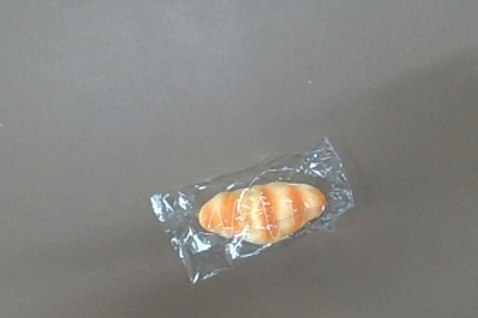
**The roll near (262, 208) length?**
13.4cm.

**Determine whether the roll near (262, 208) is wider than 4cm.**
Yes.

